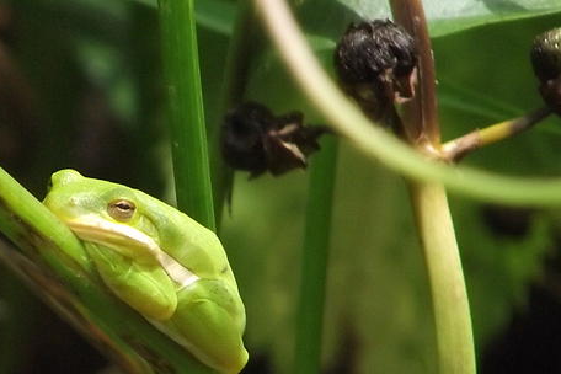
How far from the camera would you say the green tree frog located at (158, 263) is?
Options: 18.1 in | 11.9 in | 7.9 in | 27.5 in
11.9 in
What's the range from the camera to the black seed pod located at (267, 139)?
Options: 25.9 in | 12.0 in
12.0 in
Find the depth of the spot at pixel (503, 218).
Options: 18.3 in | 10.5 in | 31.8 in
18.3 in
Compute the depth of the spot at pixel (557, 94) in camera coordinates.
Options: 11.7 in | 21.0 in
11.7 in
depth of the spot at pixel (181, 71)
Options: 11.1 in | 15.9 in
11.1 in
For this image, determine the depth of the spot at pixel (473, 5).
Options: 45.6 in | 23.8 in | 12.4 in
12.4 in
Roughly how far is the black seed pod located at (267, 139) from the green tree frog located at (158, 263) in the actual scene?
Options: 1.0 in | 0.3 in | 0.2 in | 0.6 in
1.0 in
